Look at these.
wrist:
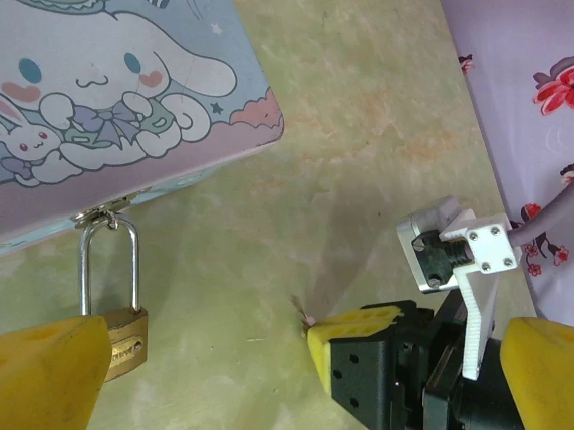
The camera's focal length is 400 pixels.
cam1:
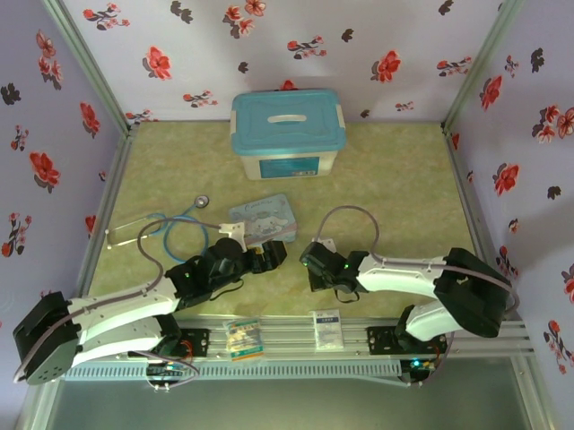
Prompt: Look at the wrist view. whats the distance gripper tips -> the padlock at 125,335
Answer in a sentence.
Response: That's about 11.0 cm.

